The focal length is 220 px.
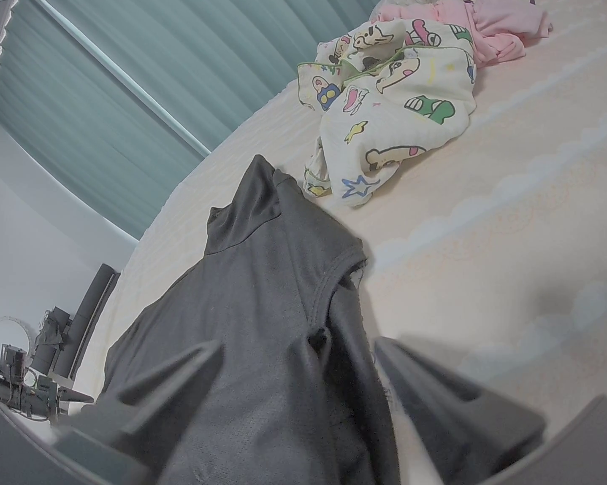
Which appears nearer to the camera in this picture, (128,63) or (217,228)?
(217,228)

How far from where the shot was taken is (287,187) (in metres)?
0.21

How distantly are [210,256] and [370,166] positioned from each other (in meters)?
0.23

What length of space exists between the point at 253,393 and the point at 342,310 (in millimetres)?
84

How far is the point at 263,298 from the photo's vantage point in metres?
0.17

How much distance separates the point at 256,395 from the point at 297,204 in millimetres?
146

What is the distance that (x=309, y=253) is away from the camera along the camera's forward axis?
0.14 meters

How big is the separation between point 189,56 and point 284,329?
1624 mm

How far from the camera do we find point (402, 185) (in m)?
0.15

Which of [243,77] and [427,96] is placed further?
[243,77]

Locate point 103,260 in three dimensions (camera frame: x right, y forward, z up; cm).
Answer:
(-211.6, 179.4, -21.7)

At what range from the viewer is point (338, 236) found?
14.2cm

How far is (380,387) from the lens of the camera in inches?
3.48

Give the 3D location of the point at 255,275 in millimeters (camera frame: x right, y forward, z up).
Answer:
(-44, 198, -31)

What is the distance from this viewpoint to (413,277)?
0.377ft

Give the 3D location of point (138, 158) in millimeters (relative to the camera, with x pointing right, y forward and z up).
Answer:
(-1352, 1435, 680)

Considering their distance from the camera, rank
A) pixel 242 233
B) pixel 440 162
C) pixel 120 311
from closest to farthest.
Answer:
pixel 440 162 → pixel 242 233 → pixel 120 311

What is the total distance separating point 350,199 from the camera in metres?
0.16

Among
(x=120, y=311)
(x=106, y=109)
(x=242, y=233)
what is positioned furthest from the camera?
(x=106, y=109)

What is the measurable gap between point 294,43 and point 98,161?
1.84 metres

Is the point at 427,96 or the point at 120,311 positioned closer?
the point at 427,96

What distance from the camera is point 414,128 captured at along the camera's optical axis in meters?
0.14

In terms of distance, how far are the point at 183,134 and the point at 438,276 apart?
1.76 metres
